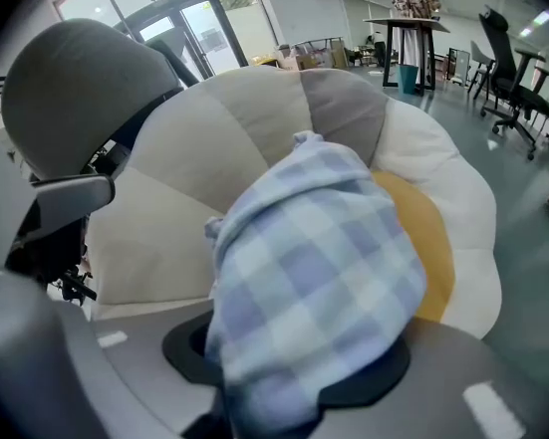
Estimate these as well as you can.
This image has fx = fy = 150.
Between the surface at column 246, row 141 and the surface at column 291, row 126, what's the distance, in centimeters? 10.6 cm
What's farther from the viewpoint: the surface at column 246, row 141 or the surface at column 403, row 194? the surface at column 246, row 141
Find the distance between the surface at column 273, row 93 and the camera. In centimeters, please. 28.5 cm
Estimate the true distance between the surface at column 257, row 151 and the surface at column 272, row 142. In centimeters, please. 3.8 cm
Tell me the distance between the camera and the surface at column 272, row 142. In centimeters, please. 30.8 cm
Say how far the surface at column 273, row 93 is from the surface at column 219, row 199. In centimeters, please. 26.7 cm
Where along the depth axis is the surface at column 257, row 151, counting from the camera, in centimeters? 30.8 cm
